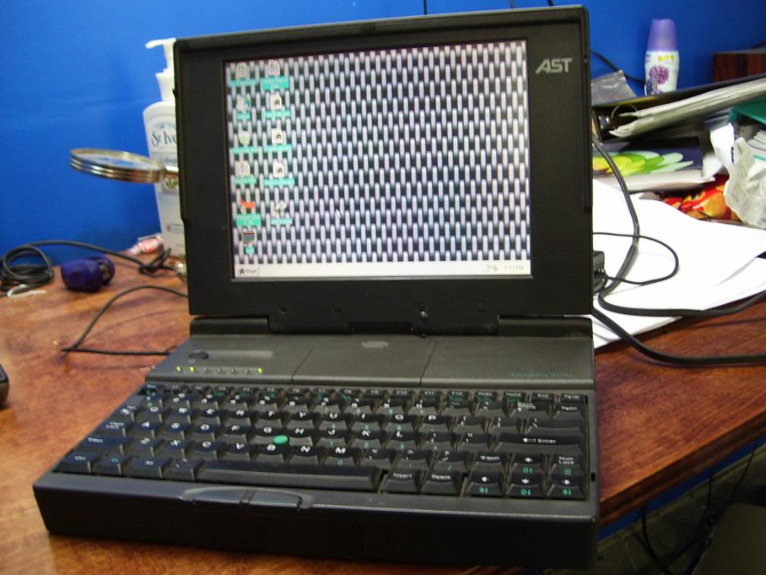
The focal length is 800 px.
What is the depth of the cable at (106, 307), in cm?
71.8
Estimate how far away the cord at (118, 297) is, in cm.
71.8
